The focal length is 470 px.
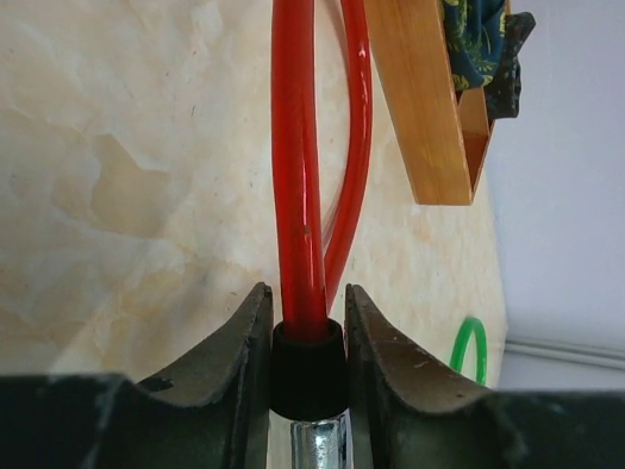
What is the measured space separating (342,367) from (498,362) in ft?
2.671

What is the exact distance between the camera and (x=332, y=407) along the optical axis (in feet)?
0.381

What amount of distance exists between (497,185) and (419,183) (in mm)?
337

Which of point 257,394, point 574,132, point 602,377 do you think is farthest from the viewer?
point 602,377

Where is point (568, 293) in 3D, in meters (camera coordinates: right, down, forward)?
(0.431, 0.099, 0.780)

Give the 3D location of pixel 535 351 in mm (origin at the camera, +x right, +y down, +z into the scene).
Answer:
(433, 228, 902)

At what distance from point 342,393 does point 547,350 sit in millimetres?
910

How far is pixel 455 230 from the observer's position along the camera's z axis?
531 mm

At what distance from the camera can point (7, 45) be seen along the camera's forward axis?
0.397 feet

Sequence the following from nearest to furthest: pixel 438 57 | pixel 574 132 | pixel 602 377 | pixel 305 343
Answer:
pixel 305 343 → pixel 438 57 → pixel 574 132 → pixel 602 377

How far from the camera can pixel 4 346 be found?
12.3 cm

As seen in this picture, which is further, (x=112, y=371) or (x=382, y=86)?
(x=382, y=86)

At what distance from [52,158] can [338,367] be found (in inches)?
3.93

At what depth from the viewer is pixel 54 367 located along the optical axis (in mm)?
135

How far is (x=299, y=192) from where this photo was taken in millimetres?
118

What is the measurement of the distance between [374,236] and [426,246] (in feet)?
0.412

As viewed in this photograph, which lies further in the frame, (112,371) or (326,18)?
(326,18)

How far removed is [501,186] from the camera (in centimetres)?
67.0

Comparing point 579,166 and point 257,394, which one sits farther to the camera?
point 579,166

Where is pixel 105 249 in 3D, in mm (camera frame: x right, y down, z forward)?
(-67, 5, 148)

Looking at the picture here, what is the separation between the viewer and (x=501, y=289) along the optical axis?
2.713ft

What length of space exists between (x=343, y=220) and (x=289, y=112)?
0.156m

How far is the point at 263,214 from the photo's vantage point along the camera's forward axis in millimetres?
220
